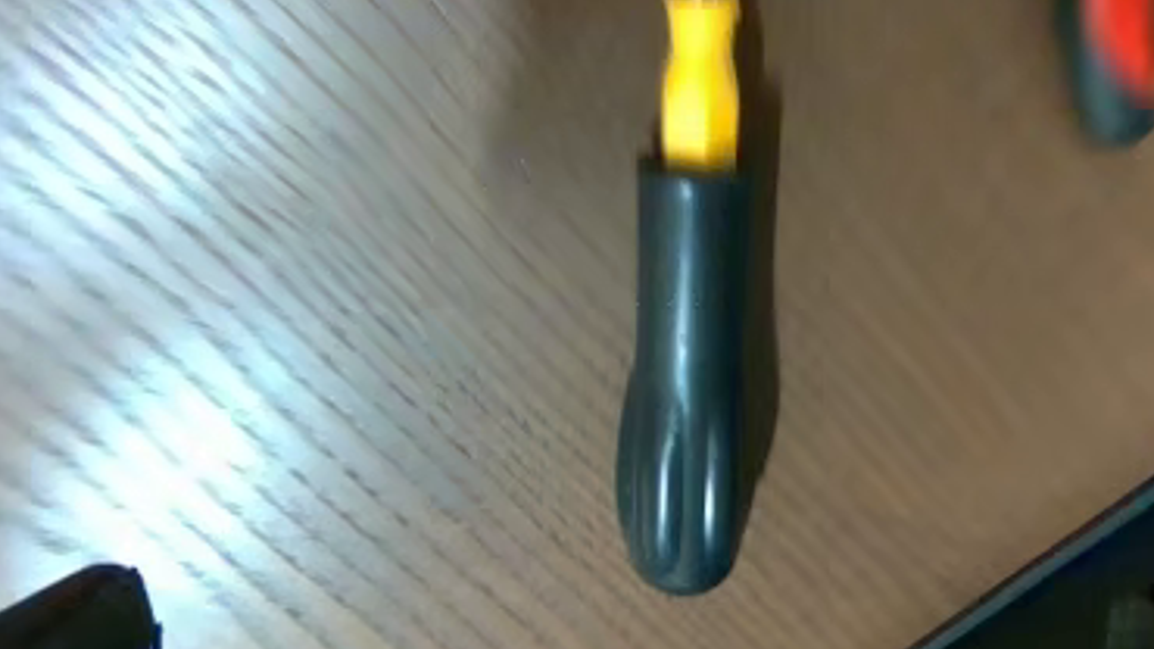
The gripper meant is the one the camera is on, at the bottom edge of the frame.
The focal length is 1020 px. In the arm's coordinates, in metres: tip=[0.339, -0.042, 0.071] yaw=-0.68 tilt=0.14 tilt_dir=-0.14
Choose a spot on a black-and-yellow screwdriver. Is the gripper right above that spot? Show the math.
Black-and-yellow screwdriver: pixel (681, 400)
Spot straight below the gripper: (577, 300)
Gap right in the image ~ 0.015 m
Gap up in the image ~ -0.011 m
Image right, in the arm's axes = (cos(yaw), sin(yaw)) = (cos(-0.68), sin(-0.68)) = (0.778, -0.629)
Image up, in the arm's axes = (-sin(yaw), cos(yaw)) = (0.629, 0.778)
Move = gap right * image right + gap up * image up = 0.015 * (0.778, -0.629) + (-0.011) * (0.629, 0.778) = (0.005, -0.018) m
Goal = tip + move = (0.339, -0.042) + (0.005, -0.018) = (0.344, -0.060) m
Distance to move = sqrt(0.005**2 + (-0.018)**2) = 0.019 m
Lined up (within 0.02 m)? 0.019 < 0.02, so yes
